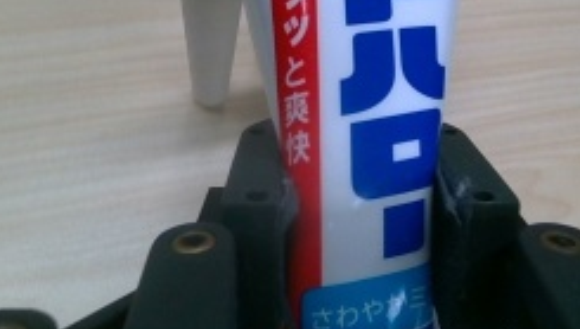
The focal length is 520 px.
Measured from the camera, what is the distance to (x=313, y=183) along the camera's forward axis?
0.272ft

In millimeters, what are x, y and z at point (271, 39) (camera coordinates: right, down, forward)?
(-3, -20, 81)

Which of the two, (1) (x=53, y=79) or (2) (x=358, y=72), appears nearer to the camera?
(2) (x=358, y=72)

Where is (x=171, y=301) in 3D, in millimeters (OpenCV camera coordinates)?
(-14, 16, 62)

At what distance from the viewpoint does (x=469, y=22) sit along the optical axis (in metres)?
0.295

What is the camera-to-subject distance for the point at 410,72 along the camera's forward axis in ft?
0.266

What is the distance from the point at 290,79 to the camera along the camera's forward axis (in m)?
0.081

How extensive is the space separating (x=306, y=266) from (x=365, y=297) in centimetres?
1.1

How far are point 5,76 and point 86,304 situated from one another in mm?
112

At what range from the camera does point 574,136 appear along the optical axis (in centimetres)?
28.3

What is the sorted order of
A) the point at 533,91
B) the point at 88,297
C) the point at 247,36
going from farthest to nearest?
1. the point at 533,91
2. the point at 247,36
3. the point at 88,297

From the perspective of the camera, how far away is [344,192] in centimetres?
8.3

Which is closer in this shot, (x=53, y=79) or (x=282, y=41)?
(x=282, y=41)

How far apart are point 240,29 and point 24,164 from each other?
0.121 meters

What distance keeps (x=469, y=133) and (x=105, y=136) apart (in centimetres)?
18.4

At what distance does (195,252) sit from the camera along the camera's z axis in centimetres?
7.1

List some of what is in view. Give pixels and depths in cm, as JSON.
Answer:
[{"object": "mug", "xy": [209, 22], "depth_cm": 17.5}]

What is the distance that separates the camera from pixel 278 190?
0.080m
